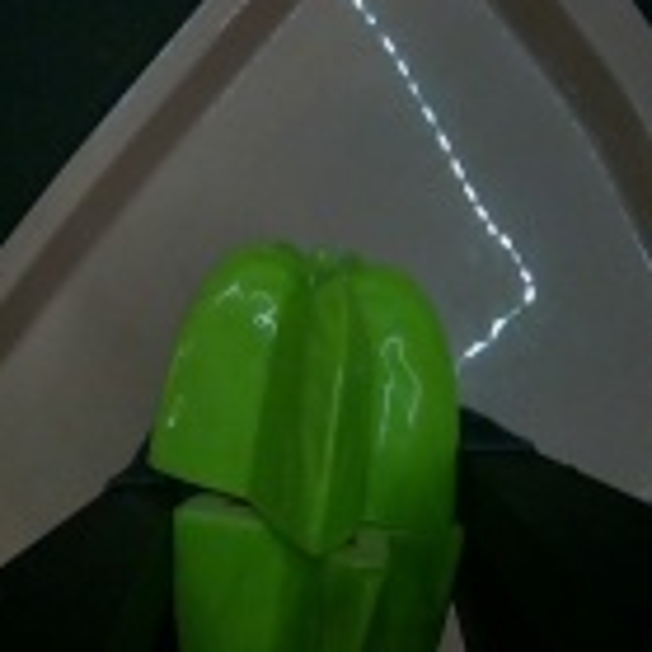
Operator: Tell me how far into the scene the pink tray at <471, 91> sits, measured from the camera. Answer in centimeters. Leave out the unit.
Robot: 17.0
Operator: Say which is more distant from the camera: the point at <569, 508> or the point at <555, 232>.
Robot: point at <555, 232>
Operator: Tell me how far into the scene the point at <335, 25> sits, measured from the camera. Answer in centimeters. Leave out the unit.
Robot: 16.6
Operator: In this picture, how far from the camera is the point at <114, 194>? Answer in centimeters. Leave out the unit.
Robot: 15.7
Operator: Give the depth of the point at <471, 222> relative to the camera. Answer in centimeters. Leave out the unit.
Robot: 17.0
Operator: What distance separates the point at <555, 232> from the pink tray at <471, 91>? Answer in centimeters. Leave out the unit.
Robot: 3.1
Operator: What's the depth to the point at <185, 194>? Answer in centimeters. Leave out the unit.
Robot: 16.1
